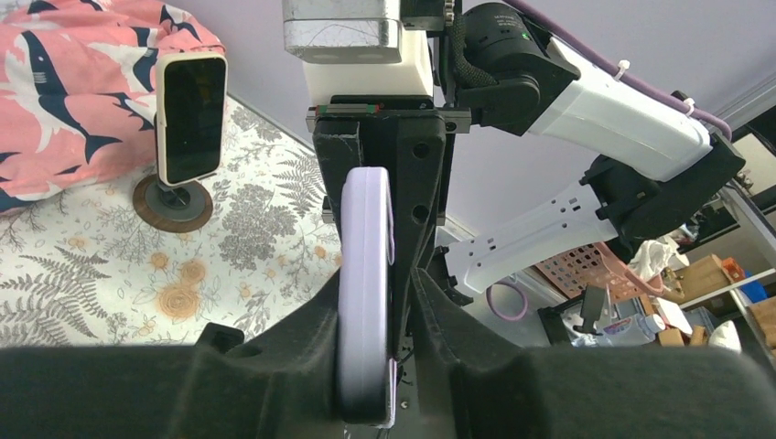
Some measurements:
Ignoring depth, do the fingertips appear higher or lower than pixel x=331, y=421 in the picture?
In the picture, the fingertips appear higher than pixel x=331, y=421.
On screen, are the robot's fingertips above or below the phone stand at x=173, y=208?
In the picture, the robot's fingertips are below the phone stand at x=173, y=208.
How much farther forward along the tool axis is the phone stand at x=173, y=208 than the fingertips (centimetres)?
25.4 cm in the pointing direction.
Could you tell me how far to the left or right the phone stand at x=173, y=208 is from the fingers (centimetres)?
Probably 27.5 cm to the left.
